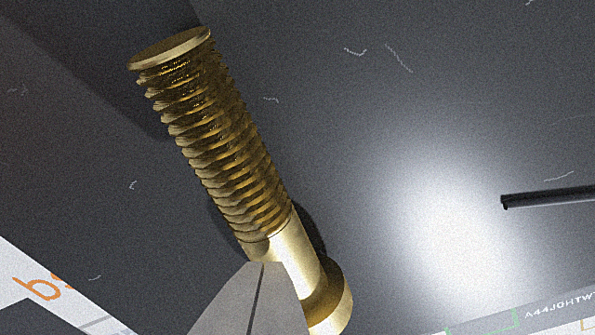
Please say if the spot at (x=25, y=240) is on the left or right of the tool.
Left

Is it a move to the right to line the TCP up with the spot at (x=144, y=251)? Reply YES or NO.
NO

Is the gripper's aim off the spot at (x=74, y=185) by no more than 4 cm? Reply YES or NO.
NO

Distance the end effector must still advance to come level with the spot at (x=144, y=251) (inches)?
1.2 in

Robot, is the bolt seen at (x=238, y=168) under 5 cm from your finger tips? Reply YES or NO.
YES

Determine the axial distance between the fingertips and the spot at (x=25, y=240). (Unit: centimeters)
2.7 cm

